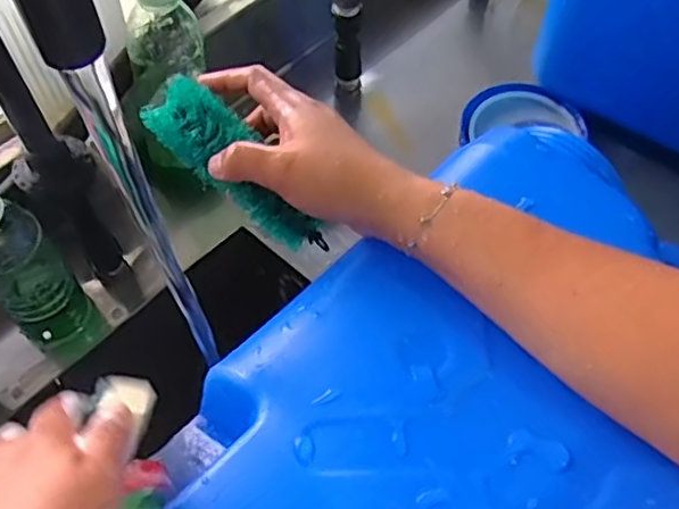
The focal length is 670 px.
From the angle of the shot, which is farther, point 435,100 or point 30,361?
point 435,100

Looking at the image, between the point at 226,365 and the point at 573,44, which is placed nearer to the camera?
the point at 226,365

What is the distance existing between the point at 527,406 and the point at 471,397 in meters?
0.030

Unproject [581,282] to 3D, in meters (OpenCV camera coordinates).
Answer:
(0.118, 0.014, 0.321)

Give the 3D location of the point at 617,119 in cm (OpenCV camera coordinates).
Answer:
(27.0, -13.1, 64.0)

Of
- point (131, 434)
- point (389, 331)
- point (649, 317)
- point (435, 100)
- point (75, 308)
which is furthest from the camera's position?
point (435, 100)

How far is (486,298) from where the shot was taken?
35.1 cm

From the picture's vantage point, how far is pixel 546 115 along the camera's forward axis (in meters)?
0.673

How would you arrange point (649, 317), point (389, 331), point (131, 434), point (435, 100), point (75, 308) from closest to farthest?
point (649, 317) < point (131, 434) < point (389, 331) < point (75, 308) < point (435, 100)

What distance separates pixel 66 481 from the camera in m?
0.276

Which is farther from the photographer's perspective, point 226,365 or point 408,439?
point 226,365

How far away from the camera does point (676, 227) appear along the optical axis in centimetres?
62.6

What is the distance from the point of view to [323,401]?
35.0 cm

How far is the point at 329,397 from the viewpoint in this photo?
351 millimetres

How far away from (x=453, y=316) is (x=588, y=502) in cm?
11.5

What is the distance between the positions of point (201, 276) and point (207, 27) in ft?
0.795

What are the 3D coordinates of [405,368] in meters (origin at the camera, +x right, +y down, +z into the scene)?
(0.035, 0.061, 0.355)

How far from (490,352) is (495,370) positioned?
1.0 cm

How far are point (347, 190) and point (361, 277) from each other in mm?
55

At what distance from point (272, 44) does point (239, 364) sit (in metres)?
0.471

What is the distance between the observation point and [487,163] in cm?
43.8

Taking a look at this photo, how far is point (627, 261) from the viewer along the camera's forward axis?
330 mm

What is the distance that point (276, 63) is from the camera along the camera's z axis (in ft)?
2.492
